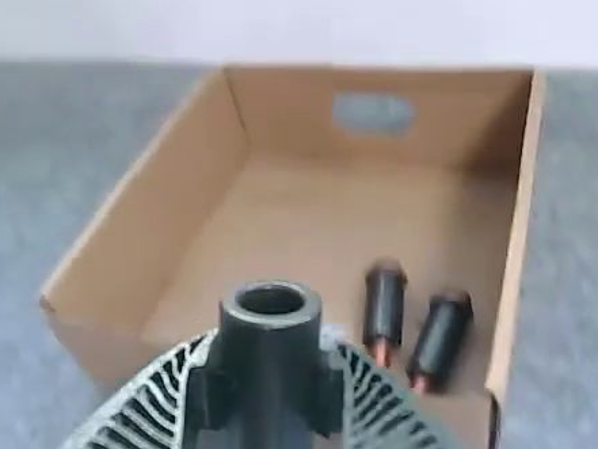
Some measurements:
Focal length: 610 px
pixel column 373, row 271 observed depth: 12 in.
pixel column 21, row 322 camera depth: 14 in.
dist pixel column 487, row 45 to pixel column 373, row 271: 8 in.
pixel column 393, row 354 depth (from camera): 11 in.
